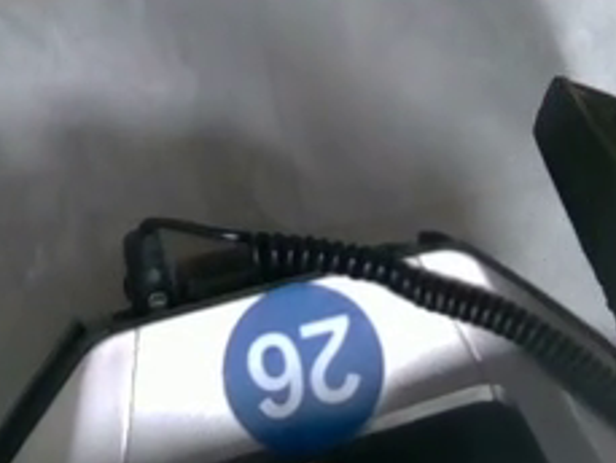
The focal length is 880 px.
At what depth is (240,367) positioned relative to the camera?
510mm

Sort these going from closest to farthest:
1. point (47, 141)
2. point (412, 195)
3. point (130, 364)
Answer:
point (130, 364) → point (47, 141) → point (412, 195)

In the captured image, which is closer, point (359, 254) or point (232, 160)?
point (359, 254)

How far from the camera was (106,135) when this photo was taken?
27.47 inches

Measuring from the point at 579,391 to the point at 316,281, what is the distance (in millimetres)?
178

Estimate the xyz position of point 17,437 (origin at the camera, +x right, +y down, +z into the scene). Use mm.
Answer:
(-166, 118, 493)

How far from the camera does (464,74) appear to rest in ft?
2.664

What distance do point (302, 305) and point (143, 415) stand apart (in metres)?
0.110

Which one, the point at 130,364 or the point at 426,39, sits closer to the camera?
the point at 130,364

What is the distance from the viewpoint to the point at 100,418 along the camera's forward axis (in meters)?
0.489

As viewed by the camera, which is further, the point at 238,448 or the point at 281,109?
the point at 281,109

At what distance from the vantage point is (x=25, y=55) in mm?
668

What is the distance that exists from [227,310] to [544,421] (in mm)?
210

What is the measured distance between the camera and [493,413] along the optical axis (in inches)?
22.48

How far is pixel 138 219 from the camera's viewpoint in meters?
0.713

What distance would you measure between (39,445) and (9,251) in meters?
0.234

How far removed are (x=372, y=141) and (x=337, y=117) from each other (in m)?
0.039

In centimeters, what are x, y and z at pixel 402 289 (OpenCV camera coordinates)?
(5.1, 3.3, 53.0)

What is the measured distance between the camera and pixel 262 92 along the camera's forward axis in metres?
0.743

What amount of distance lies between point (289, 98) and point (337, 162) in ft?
0.230

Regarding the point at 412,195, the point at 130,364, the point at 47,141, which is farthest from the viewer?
the point at 412,195

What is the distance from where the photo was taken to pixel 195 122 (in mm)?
724

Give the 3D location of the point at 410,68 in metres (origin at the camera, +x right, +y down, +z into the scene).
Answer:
(0.086, -0.143, 0.792)
